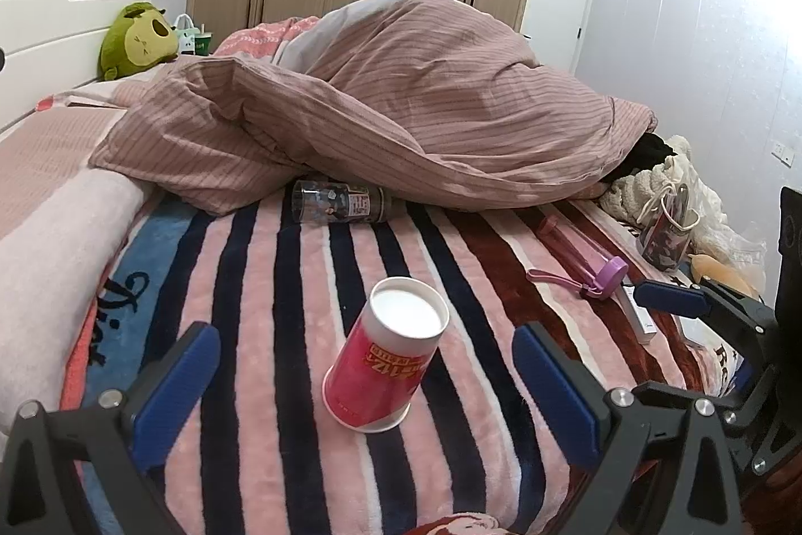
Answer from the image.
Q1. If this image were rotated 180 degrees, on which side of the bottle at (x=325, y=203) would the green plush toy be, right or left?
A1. Right

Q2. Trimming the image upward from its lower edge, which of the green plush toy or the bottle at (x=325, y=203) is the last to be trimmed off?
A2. The green plush toy

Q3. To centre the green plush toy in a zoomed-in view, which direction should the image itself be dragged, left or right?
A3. Right

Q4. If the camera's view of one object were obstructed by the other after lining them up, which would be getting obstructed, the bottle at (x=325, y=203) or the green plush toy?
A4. The green plush toy

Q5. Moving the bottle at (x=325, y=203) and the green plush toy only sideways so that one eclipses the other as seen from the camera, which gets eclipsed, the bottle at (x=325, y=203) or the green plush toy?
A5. The green plush toy

